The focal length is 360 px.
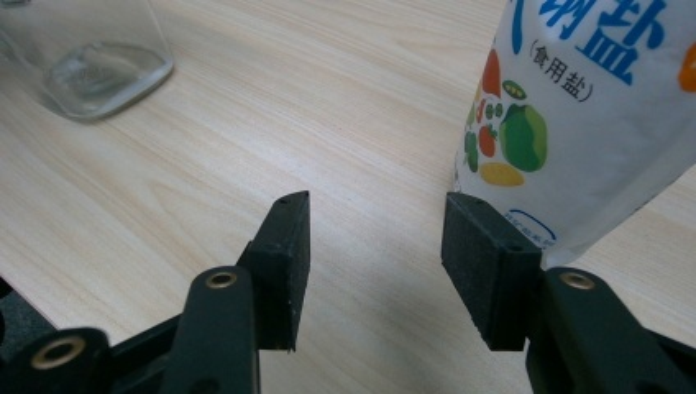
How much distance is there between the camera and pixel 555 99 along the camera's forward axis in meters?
0.085

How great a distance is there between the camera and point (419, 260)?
156 mm

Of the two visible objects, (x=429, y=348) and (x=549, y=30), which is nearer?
(x=549, y=30)

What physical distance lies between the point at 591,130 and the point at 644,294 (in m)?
0.114

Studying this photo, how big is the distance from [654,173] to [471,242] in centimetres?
4.4

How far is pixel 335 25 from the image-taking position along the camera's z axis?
10.09 inches

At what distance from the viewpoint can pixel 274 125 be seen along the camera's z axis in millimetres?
198

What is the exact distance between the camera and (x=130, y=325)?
0.136 m

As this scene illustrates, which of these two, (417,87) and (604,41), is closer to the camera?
(604,41)

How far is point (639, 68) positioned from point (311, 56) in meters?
0.197

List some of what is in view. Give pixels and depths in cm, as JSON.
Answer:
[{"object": "salt pouch", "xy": [575, 105], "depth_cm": 8.1}]

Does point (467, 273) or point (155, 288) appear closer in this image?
point (467, 273)

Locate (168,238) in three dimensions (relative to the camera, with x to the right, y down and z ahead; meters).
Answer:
(-0.079, 0.019, 0.157)

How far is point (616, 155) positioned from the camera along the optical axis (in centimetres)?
8.0

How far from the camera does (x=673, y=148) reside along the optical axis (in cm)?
7.4

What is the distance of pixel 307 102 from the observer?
0.210 m

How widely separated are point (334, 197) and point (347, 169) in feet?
0.060

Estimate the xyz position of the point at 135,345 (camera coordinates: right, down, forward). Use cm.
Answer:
(-3.7, 2.6, 6.1)
